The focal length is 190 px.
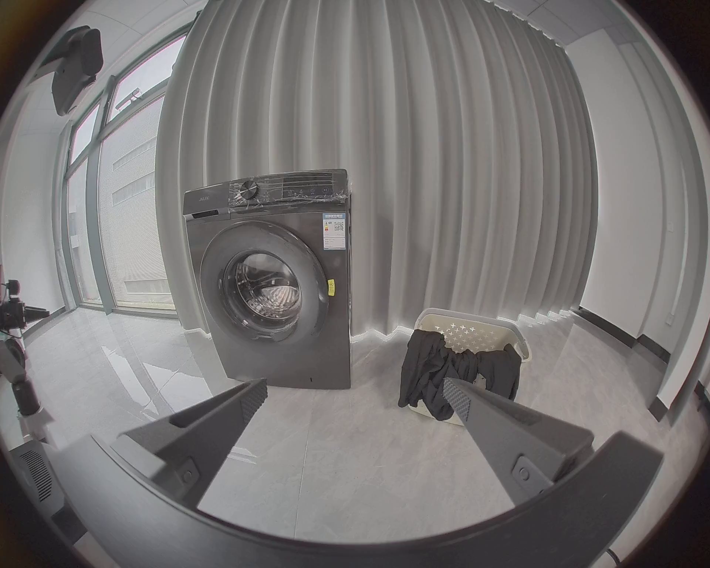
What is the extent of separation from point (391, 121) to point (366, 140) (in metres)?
0.162

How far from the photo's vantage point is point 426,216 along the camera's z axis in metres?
0.967

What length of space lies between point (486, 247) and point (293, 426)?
1.334 meters

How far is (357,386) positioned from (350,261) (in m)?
0.568

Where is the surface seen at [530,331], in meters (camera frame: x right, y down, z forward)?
(1.303, 0.353, 1.097)

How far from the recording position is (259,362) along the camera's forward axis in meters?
0.716

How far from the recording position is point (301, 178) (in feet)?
1.664

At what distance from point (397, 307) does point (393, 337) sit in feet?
0.633

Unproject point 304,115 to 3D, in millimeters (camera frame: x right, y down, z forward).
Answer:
(-266, -890, 791)

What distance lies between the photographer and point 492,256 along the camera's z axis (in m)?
1.044

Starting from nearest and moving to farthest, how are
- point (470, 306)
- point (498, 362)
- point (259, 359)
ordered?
point (498, 362) < point (259, 359) < point (470, 306)

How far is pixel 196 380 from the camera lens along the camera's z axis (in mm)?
732

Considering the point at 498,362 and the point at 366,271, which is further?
the point at 366,271

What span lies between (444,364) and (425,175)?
0.906 metres

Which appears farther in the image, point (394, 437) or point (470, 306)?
point (470, 306)

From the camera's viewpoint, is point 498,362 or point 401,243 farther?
point 401,243

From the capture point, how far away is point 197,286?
61.4cm

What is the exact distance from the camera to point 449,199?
959mm

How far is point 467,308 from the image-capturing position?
1.164m

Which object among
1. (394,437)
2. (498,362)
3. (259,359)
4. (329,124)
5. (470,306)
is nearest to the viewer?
(498,362)

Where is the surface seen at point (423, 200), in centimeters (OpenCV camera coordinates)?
(36.6, -44.6, 95.1)

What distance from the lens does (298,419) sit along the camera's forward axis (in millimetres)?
624

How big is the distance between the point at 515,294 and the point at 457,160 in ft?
3.340
